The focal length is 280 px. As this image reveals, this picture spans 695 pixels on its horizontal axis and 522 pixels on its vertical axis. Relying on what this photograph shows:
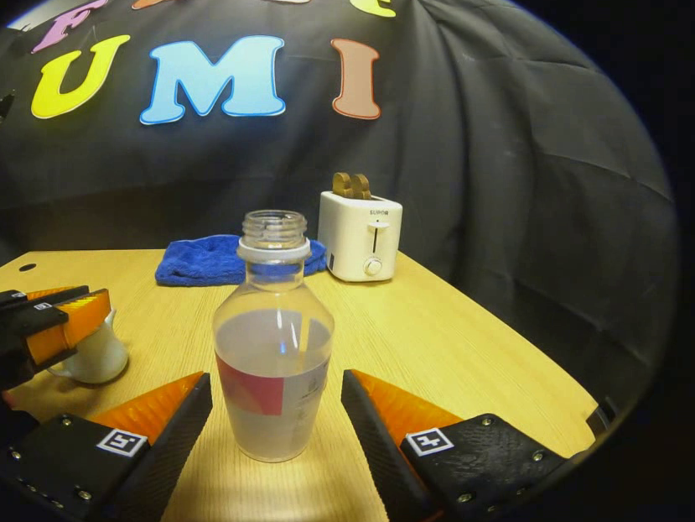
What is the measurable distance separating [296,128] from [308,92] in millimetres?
115

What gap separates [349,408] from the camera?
127mm

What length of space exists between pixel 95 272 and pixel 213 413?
1.391ft

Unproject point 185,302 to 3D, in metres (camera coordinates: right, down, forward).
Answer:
(-0.231, 0.070, 0.331)

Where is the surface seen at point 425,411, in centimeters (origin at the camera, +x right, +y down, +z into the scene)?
(4.0, 7.4, 9.9)

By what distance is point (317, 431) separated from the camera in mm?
184

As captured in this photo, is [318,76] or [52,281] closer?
[52,281]

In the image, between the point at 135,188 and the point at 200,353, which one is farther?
the point at 135,188

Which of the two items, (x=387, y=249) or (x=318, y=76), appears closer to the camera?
(x=387, y=249)

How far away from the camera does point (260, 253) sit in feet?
0.321

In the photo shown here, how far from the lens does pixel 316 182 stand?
1.936 ft

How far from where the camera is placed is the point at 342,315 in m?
0.368

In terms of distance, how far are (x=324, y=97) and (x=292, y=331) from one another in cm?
63.3

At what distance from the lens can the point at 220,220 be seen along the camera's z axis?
53.9 centimetres

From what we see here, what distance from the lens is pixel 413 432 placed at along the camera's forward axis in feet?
0.276

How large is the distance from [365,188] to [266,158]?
0.772 feet

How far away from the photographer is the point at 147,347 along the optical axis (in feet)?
0.740

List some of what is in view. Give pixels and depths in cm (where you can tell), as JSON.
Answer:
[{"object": "water bottle", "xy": [272, 349]}, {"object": "teapot", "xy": [95, 358], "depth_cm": 14.8}, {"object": "wooden table", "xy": [451, 349], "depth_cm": 31.7}]
